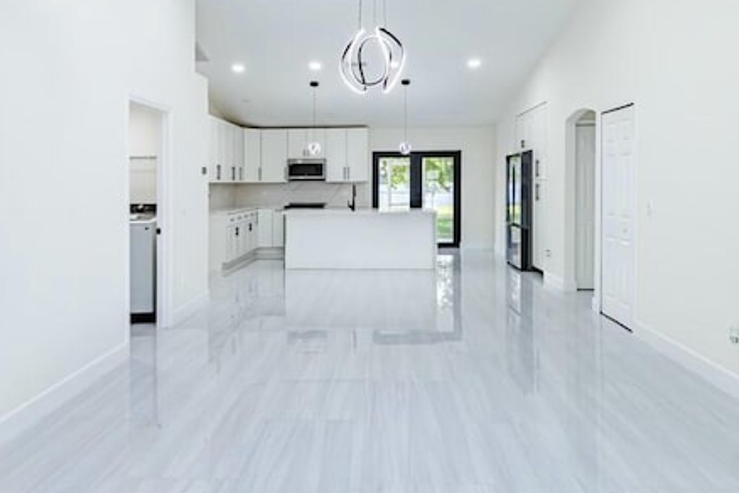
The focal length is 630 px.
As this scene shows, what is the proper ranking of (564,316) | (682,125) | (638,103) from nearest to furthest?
(682,125) < (638,103) < (564,316)

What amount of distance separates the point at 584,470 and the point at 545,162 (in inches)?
240

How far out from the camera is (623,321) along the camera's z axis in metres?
5.69

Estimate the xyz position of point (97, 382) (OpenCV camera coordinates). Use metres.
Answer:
(-1.76, 0.88, 4.29)

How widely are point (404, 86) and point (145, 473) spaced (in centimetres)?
832

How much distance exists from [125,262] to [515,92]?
23.9ft

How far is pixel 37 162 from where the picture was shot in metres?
3.62

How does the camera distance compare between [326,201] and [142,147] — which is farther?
[326,201]

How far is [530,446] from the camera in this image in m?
3.07

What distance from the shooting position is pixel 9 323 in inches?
134

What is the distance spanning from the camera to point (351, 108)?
37.5ft

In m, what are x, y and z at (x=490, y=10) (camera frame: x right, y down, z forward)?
(1.42, -2.76, 7.28)

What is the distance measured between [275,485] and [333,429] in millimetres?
638

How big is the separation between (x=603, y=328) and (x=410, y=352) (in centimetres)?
199

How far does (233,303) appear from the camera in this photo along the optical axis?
7.08m

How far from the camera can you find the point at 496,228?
12312mm

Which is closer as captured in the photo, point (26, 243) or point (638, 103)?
point (26, 243)

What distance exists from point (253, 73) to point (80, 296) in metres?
6.03

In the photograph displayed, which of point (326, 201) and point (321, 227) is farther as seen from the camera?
point (326, 201)

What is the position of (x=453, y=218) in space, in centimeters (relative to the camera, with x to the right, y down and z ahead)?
(173, -57, 1288)

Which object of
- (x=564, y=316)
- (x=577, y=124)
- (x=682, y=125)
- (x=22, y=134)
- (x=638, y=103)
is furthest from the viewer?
(x=577, y=124)

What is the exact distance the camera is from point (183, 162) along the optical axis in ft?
20.2

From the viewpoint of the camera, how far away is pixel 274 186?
12.6 m
